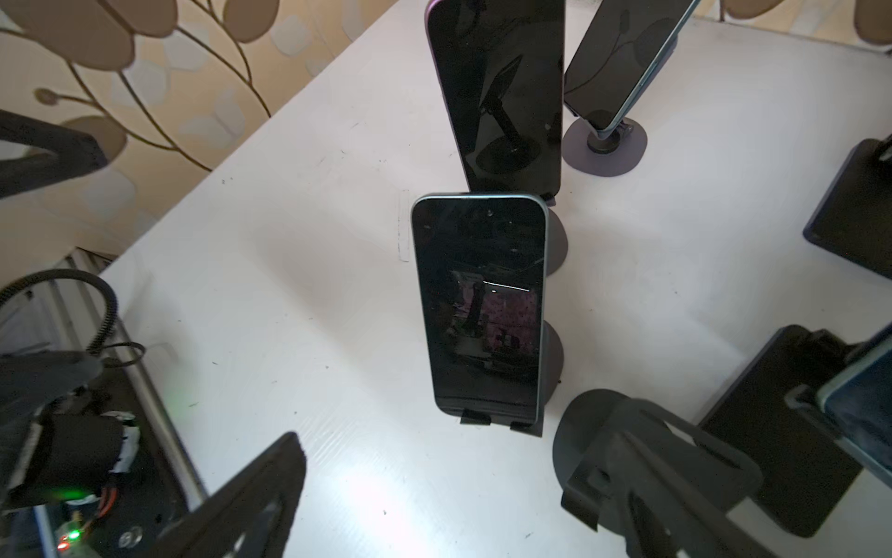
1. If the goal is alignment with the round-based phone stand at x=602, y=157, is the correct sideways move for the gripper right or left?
right
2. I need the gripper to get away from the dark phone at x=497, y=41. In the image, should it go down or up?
down
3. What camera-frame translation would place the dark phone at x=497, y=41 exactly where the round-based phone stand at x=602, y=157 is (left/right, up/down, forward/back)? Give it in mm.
right: 132, down: 2, forward: 165
